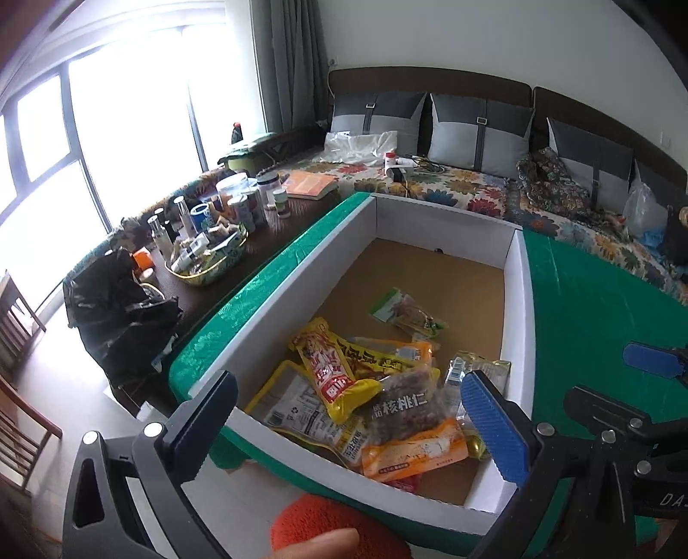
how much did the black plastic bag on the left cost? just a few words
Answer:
can't tell from a photo
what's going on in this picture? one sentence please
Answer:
a robot's gripper arms are reaching around an open white box holding some packaged snacks, set on a green-covered table in a room with a big window and a cushioned seat behind it.
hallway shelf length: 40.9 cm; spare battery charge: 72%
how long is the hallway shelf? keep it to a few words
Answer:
40.9 cm
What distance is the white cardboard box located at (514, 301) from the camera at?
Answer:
33 centimetres.
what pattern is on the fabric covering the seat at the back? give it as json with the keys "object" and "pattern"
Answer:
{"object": "seat cover", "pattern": "floral"}
